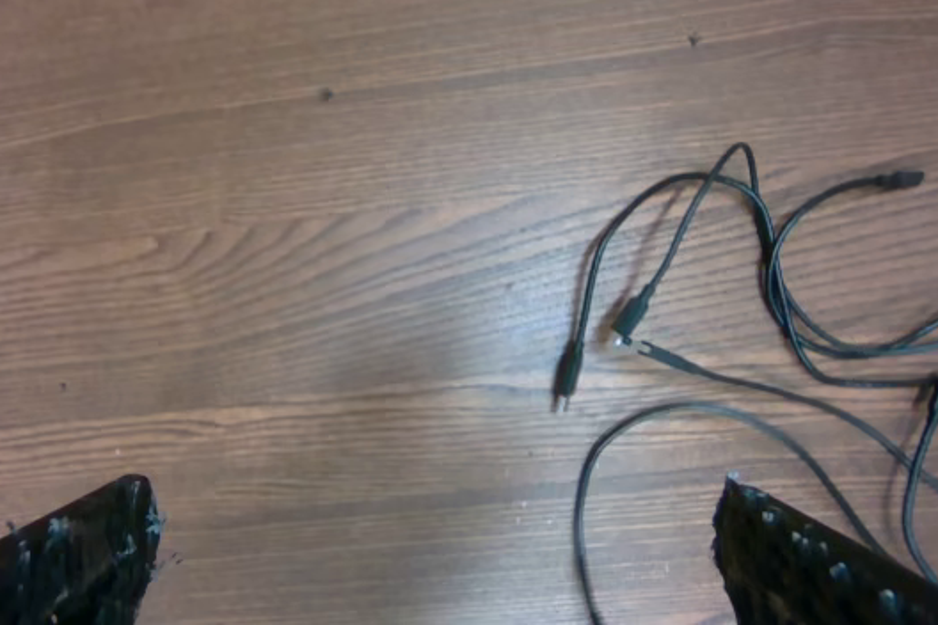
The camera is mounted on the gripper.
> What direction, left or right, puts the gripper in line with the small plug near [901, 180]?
Right.
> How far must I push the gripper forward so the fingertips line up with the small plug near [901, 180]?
318 millimeters.
